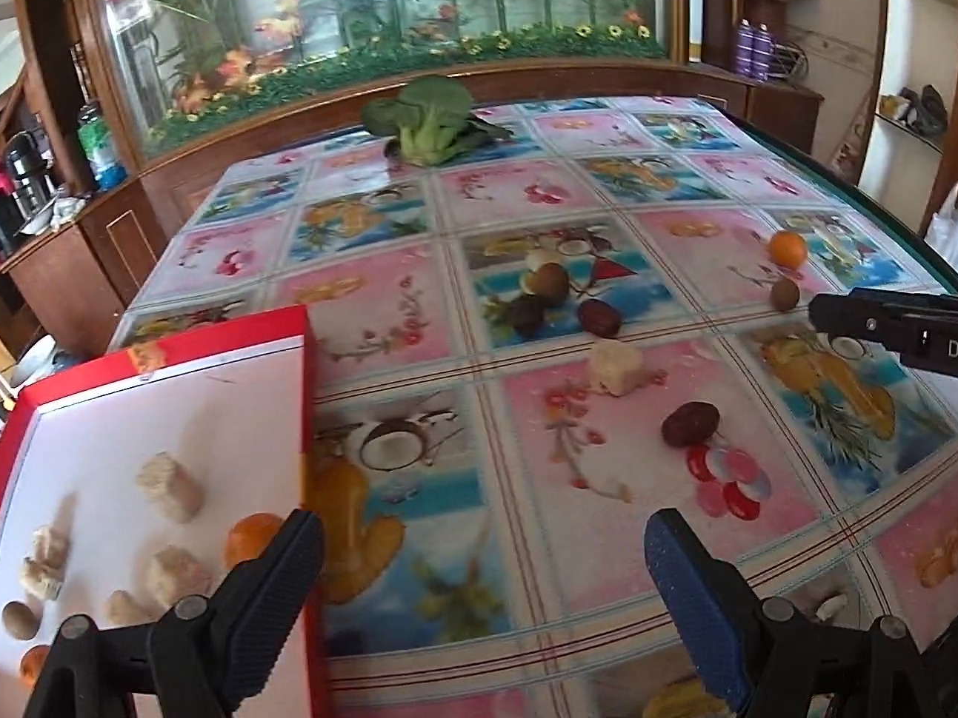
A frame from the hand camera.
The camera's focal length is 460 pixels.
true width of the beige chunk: 2.8 cm.
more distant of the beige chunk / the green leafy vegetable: The green leafy vegetable.
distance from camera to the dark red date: 19.0 cm.
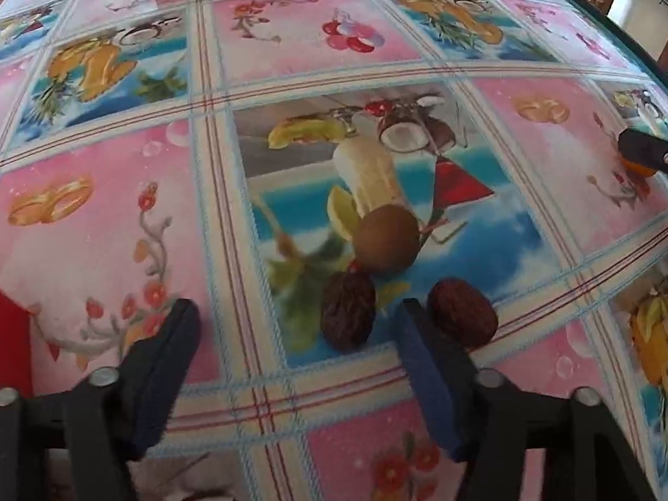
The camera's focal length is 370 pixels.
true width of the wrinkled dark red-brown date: 1.8 cm.
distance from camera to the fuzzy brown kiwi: 11.7 cm.
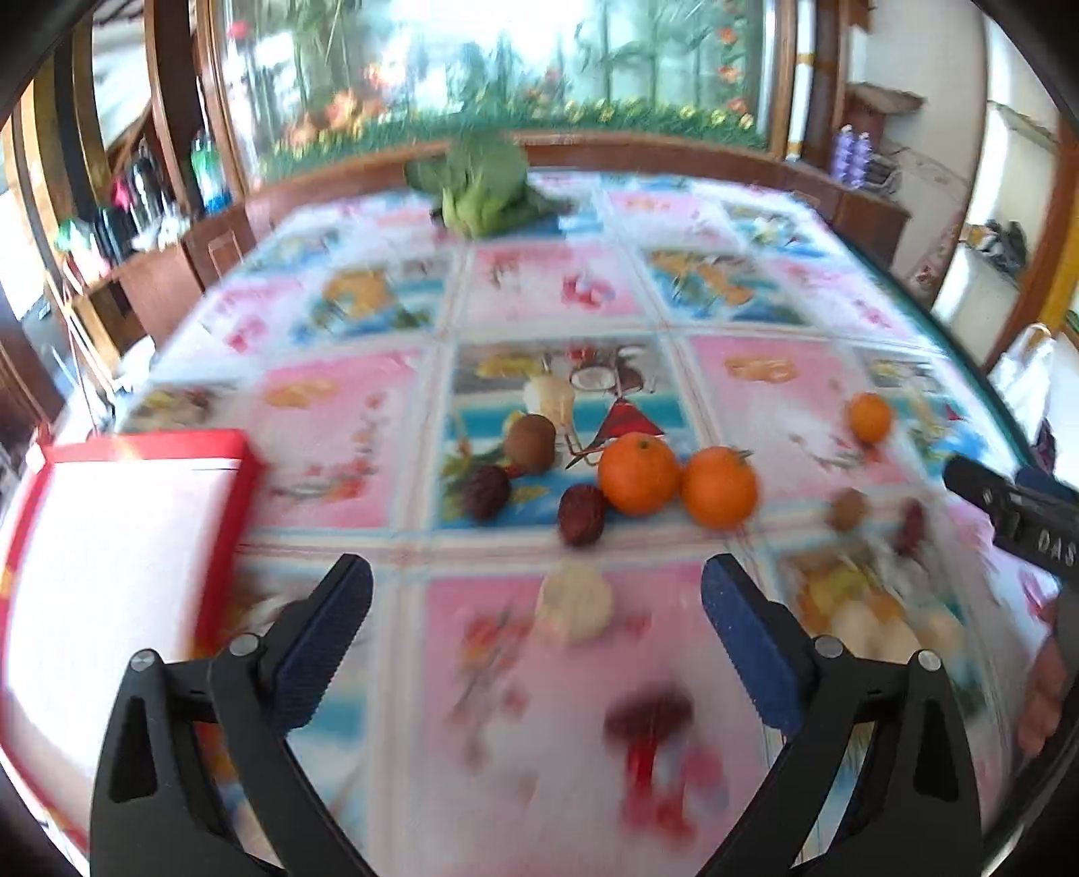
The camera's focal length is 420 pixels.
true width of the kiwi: 2.2 cm.
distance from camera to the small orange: 17.7 cm.
